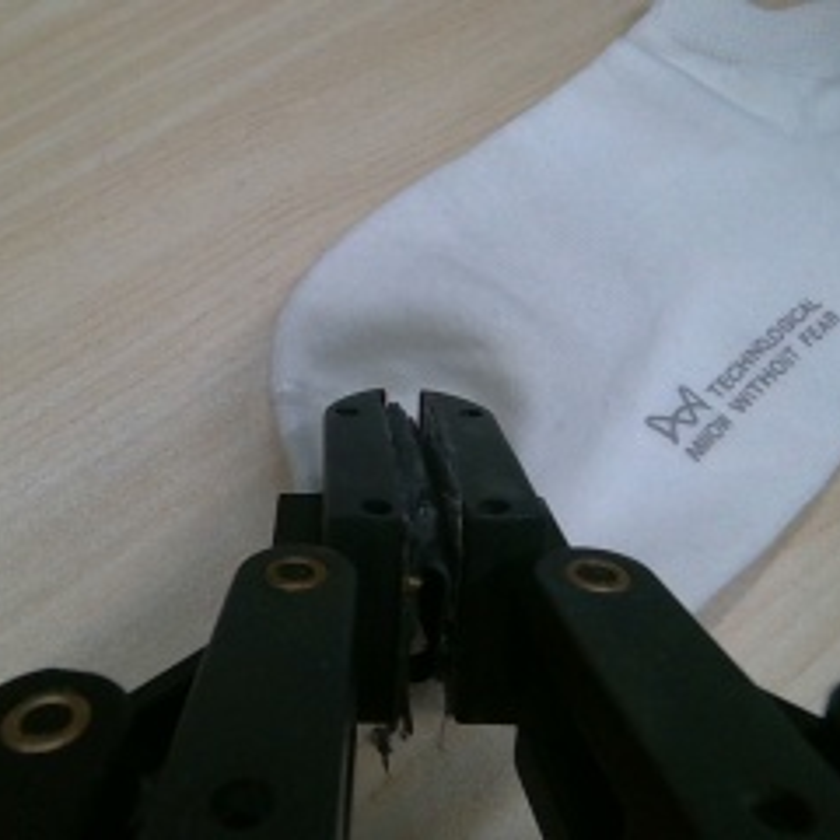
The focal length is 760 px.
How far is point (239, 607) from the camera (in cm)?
6.6
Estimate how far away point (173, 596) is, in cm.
10.7
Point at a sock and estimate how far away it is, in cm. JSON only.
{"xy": [677, 274], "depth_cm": 13.7}
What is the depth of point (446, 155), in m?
0.147
